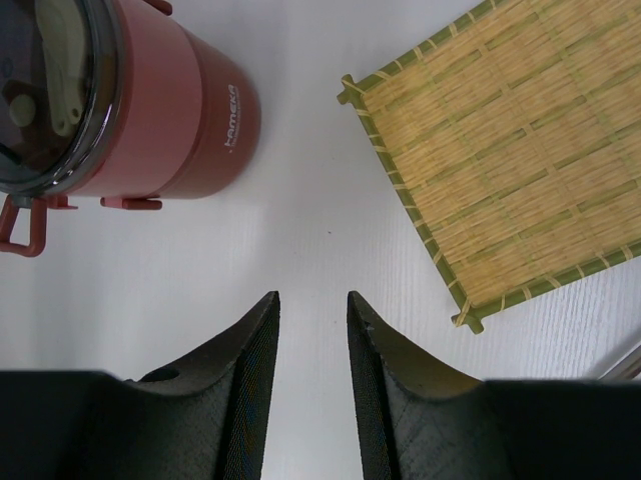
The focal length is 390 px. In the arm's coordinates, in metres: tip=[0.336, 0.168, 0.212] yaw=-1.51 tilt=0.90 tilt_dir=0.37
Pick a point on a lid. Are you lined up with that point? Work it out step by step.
Lid: pixel (58, 44)
Going straight down, the gripper lands at: (398, 260)
Error right in the image ≈ -0.170 m
Error up in the image ≈ 0.134 m
Image right, in the arm's axes = (cos(yaw), sin(yaw)) = (cos(-1.51), sin(-1.51)) = (0.061, -0.998)
Image up, in the arm's axes = (-sin(yaw), cos(yaw)) = (0.998, 0.061)
Move = error right * image right + error up * image up = -0.170 * (0.061, -0.998) + 0.134 * (0.998, 0.061) = (0.123, 0.178) m
Goal = tip + move = (0.336, 0.168) + (0.123, 0.178) = (0.459, 0.346) m
Length of the move = sqrt(0.123^2 + 0.178^2) = 0.216 m
Lined up (within 0.02 m)? 0.216 >= 0.02, so no
